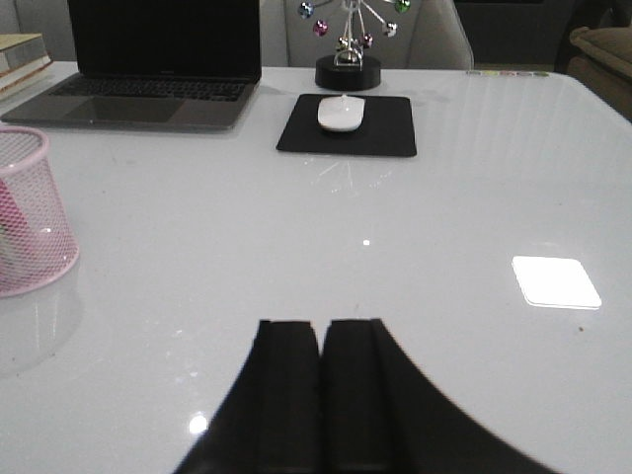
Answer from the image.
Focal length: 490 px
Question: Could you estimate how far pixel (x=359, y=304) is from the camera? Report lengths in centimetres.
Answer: 35.1 centimetres

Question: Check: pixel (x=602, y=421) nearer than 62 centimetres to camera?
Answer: yes

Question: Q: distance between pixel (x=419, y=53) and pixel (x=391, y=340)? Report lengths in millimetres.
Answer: 919 millimetres

